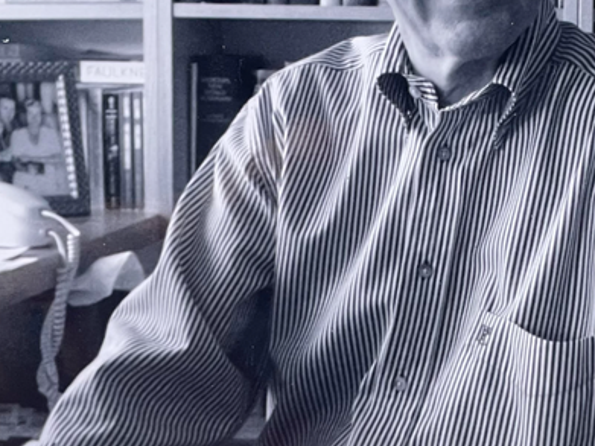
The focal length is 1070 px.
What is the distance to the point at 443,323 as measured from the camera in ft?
3.01

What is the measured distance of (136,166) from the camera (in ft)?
5.95

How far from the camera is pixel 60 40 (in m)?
2.02

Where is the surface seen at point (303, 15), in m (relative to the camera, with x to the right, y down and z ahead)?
(0.01, -0.32, 1.68)

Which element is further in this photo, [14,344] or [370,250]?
[14,344]

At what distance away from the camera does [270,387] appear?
3.30 feet

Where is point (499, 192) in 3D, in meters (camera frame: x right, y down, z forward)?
(0.18, -0.03, 0.93)

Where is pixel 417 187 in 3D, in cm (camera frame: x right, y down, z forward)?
(11, -3, 95)

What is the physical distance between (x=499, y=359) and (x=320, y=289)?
0.18 meters

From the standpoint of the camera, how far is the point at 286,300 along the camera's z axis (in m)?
0.98

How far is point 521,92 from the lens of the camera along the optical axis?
36.4 inches

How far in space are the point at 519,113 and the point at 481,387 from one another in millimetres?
243

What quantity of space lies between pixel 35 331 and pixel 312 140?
0.92m

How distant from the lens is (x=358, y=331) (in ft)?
3.11

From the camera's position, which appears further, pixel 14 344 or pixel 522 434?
pixel 14 344

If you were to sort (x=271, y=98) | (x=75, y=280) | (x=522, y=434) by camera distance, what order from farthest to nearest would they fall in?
1. (x=75, y=280)
2. (x=271, y=98)
3. (x=522, y=434)

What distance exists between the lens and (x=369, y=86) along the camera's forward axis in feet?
3.32

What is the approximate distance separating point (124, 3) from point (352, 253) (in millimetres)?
917

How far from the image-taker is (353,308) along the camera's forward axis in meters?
0.95

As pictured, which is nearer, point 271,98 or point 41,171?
point 271,98

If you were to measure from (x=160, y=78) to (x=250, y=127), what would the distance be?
0.74 m

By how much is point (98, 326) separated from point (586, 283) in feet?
3.42

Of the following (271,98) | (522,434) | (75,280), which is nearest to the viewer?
(522,434)
